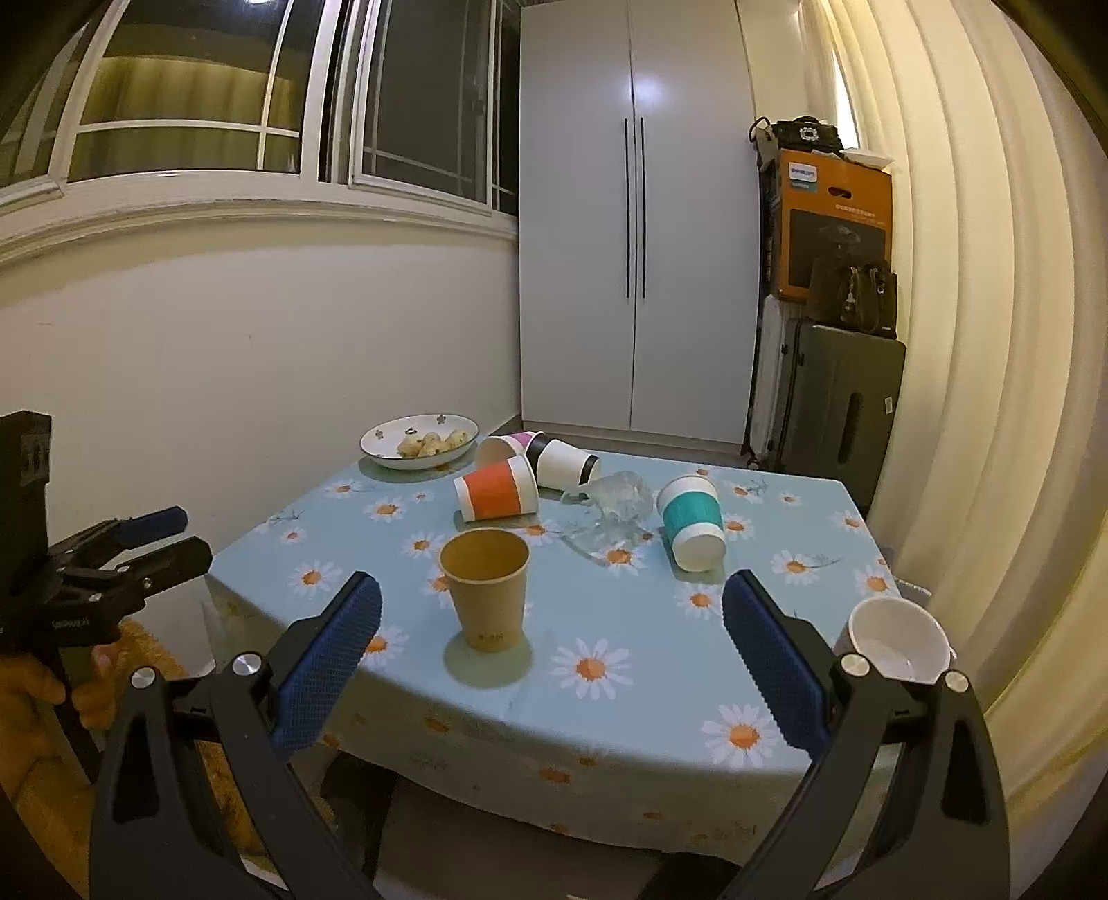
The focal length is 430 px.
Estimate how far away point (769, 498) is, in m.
0.553
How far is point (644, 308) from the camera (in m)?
1.637
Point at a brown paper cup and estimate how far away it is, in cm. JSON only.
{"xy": [483, 563], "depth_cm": 34.5}
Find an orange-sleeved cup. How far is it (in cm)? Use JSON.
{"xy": [505, 489], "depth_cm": 49.4}
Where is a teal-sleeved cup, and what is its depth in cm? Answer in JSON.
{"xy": [686, 501], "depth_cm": 43.6}
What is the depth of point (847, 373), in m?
1.009
